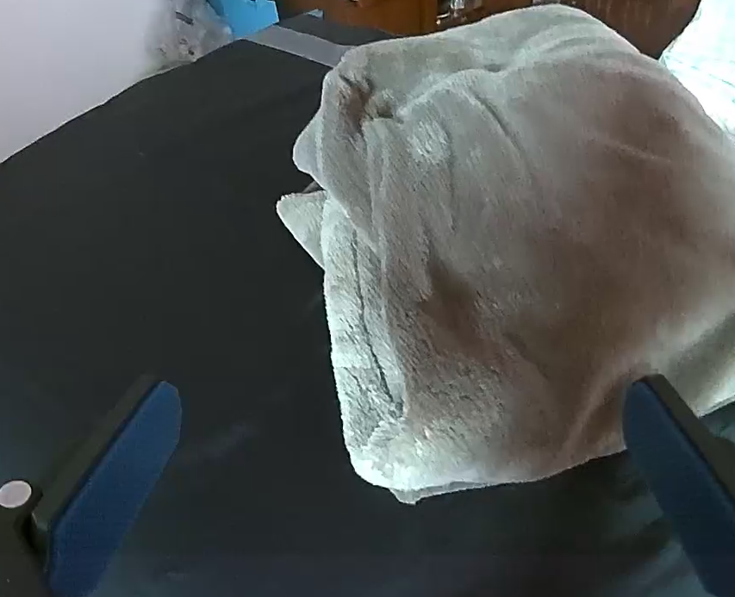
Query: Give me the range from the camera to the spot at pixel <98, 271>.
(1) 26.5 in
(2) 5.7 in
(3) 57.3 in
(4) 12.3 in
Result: 4
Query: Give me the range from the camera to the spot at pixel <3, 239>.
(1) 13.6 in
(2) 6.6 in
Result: 1
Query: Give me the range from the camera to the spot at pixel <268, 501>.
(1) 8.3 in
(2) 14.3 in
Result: 1
